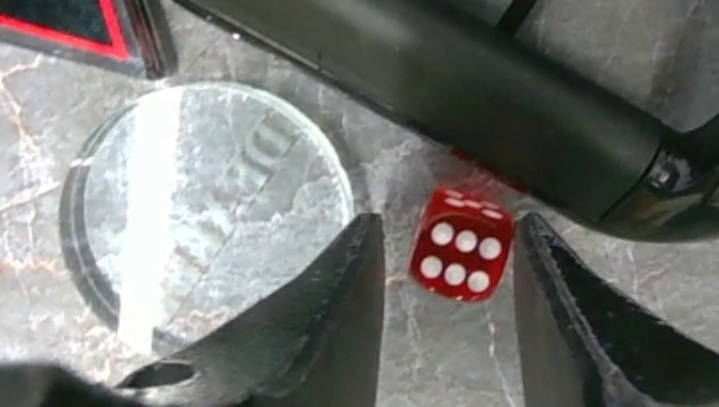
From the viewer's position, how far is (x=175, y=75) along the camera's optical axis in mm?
157

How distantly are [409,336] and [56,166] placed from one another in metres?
0.081

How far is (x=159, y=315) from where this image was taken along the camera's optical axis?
170 millimetres

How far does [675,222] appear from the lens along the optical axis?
0.134 m

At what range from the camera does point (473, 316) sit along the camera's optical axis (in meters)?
0.166

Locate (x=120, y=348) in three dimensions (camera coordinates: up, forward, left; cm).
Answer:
(-3.1, 17.5, 5.0)

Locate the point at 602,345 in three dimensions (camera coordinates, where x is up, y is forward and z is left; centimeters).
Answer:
(-1.5, 8.2, -2.6)

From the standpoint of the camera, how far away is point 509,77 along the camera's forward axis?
0.130 m

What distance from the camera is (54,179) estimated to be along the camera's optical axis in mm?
168

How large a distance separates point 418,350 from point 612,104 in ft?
0.228

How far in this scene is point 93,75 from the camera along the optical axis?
0.531 ft

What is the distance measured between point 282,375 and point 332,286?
0.099 ft

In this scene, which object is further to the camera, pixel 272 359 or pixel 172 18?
pixel 172 18

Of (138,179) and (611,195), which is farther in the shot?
(138,179)

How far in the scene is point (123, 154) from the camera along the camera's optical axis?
0.162 meters

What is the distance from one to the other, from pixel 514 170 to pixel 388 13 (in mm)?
37

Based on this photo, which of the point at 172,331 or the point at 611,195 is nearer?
the point at 611,195
